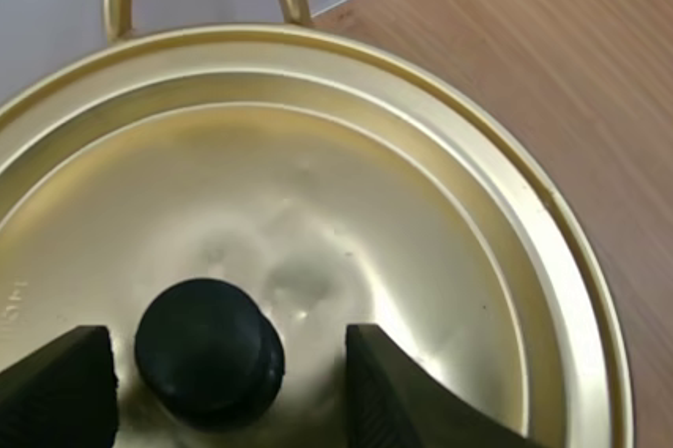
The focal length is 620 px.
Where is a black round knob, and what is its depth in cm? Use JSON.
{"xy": [208, 352], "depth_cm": 11.5}
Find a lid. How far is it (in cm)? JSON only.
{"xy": [286, 163], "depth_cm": 15.1}
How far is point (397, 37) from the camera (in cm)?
24.8
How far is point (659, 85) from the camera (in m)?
0.236
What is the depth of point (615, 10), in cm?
24.8
